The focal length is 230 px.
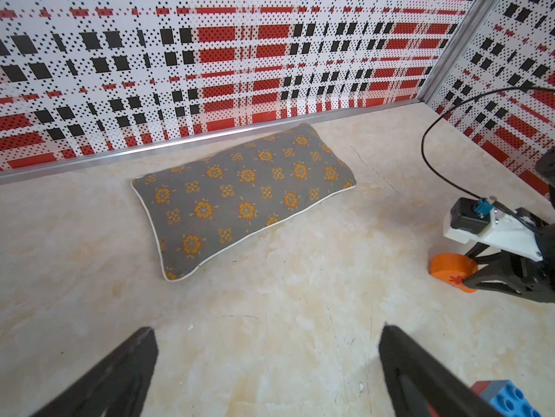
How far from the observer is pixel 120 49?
1.172 feet

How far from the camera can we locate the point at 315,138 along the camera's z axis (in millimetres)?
465

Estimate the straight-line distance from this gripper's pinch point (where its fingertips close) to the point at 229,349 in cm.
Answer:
23.2

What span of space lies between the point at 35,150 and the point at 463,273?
2.446 feet

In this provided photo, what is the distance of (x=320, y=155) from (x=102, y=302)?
0.396 metres

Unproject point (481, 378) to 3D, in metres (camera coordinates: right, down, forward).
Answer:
(0.269, 0.210, 0.323)

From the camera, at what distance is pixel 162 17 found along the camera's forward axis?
1.163 ft

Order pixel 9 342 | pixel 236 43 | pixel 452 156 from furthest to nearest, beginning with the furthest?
pixel 452 156, pixel 236 43, pixel 9 342

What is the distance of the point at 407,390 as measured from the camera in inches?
3.23

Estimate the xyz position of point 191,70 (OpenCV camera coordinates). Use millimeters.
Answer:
(-163, -245, 432)

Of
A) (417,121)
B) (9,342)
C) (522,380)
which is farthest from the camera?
(417,121)

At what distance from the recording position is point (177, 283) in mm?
322

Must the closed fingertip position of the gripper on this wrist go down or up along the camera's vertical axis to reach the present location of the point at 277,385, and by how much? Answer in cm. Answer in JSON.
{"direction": "down", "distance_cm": 14.6}

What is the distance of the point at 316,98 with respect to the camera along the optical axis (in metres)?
0.638

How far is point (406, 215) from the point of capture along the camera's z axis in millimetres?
466

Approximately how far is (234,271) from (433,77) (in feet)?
2.719

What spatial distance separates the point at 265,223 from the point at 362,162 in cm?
29.2

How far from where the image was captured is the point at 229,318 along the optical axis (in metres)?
0.309

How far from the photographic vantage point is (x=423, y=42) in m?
0.644

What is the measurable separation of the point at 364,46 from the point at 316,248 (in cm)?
49.3

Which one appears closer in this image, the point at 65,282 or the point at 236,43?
the point at 65,282

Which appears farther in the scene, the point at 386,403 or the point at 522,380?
the point at 522,380

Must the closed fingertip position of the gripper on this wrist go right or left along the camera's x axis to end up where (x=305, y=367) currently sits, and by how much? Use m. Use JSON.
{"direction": "right", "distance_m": 0.038}

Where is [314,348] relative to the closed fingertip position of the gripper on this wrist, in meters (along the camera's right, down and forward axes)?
(0.052, 0.120, 0.212)

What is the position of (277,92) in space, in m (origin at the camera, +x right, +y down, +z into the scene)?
(-0.001, -0.265, 0.569)

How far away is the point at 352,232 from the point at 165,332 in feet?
1.055

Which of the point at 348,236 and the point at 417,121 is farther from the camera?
the point at 417,121
